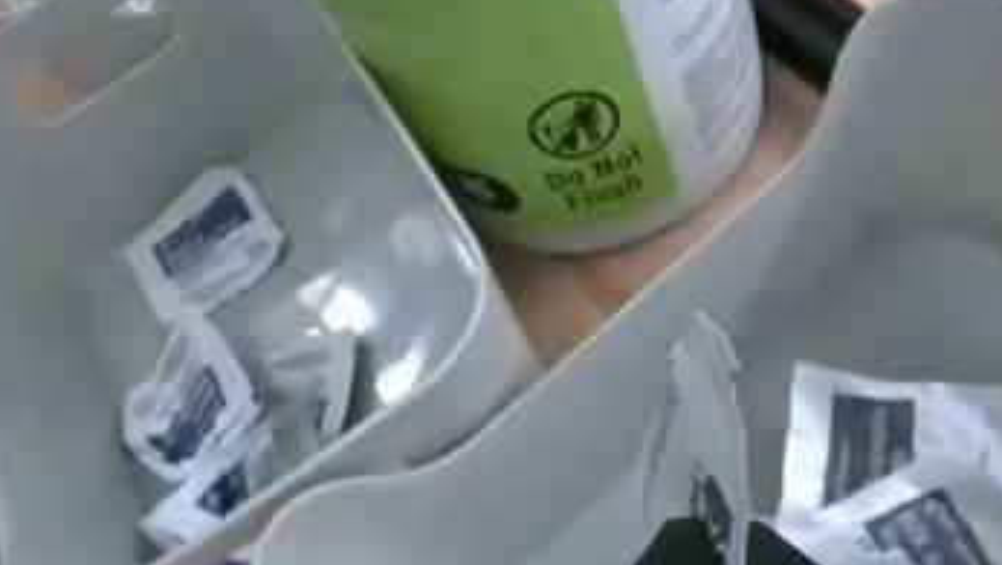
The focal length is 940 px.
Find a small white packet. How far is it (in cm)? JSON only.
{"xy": [204, 253], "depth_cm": 32.1}
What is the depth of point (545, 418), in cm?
21.4
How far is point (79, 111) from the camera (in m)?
0.298
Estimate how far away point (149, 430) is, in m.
0.289
